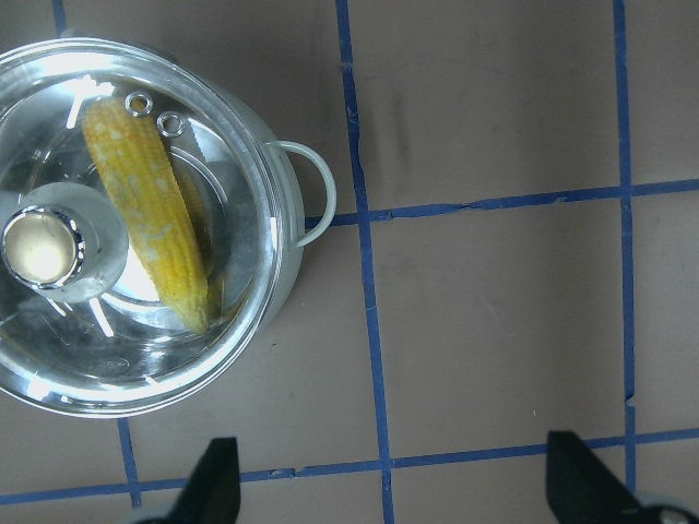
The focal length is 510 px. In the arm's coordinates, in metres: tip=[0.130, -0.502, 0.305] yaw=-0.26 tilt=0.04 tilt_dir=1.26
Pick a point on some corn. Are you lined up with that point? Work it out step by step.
Corn: at (125, 146)
Spot straight below the gripper: (365, 301)
Gap right in the picture ≈ -0.166 m
Gap up in the picture ≈ 0.128 m
Picture right, in the arm's axes = (cos(yaw), sin(yaw)) = (cos(-0.26), sin(-0.26)) = (0.966, -0.257)
Picture up, in the arm's axes = (-sin(yaw), cos(yaw)) = (0.257, 0.966)
Move = gap right × picture right + gap up × picture up = -0.166 × (0.966, -0.257) + 0.128 × (0.257, 0.966) = (-0.127, 0.166) m
New position = tip + move = (0.130, -0.502) + (-0.127, 0.166) = (0.003, -0.336) m
Distance to move = √((-0.127)² + 0.166²) = 0.209 m
Lined up (within 0.02 m)? 0.209 ≥ 0.02, so no
